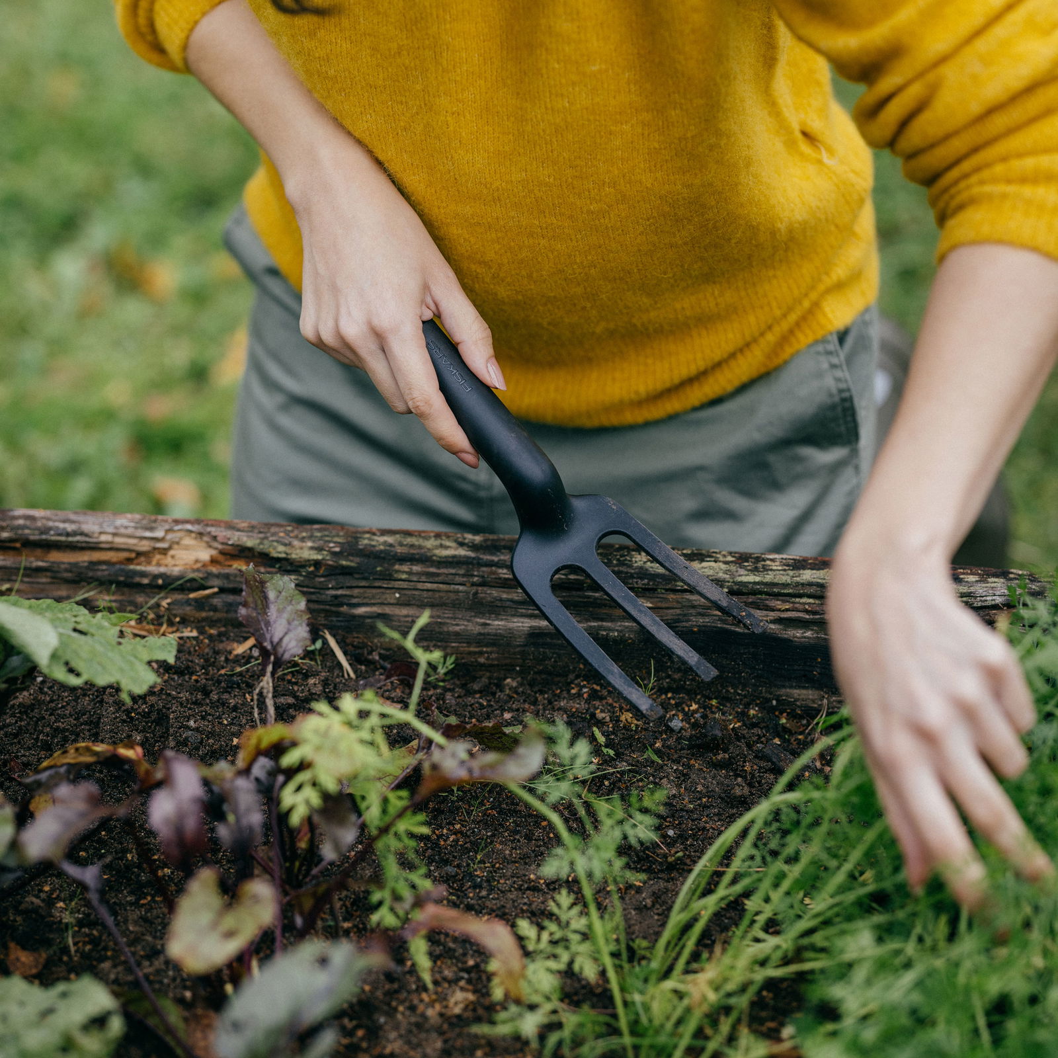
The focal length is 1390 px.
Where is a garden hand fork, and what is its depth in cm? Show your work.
Location: (569, 529)
Edge pixels: (422, 326), (705, 678)
Apparent size = sqrt((705 - 422)^2 + (678 - 326)^2) = 452 px
True size ≈ 23.9 cm
Depth = focal length * true size / apparent size = 1390 * 23.9 / 452 = 73.5 cm
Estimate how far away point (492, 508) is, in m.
0.951
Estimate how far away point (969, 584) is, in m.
0.755
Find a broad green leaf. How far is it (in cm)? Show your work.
Location: (217, 922)
Edge pixels: (169, 957), (269, 881)
Apparent size = sqrt((269 - 169)^2 + (957 - 881)^2) = 126 px
True size ≈ 5.2 cm
Depth = focal length * true size / apparent size = 1390 * 5.2 / 126 = 57.4 cm
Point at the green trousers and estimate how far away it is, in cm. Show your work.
Location: (649, 469)
Edge pixels: (236, 421), (865, 463)
Apparent size = sqrt((865 - 236)^2 + (463 - 421)^2) = 630 px
True size ≈ 43.0 cm
Depth = focal length * true size / apparent size = 1390 * 43.0 / 630 = 94.9 cm
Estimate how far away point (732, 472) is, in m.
0.935
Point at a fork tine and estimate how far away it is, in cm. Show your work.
Location: (686, 571)
Edge pixels: (617, 511), (765, 631)
Apparent size = sqrt((765 - 617)^2 + (631 - 511)^2) = 191 px
True size ≈ 10.0 cm
Depth = focal length * true size / apparent size = 1390 * 10.0 / 191 = 72.8 cm
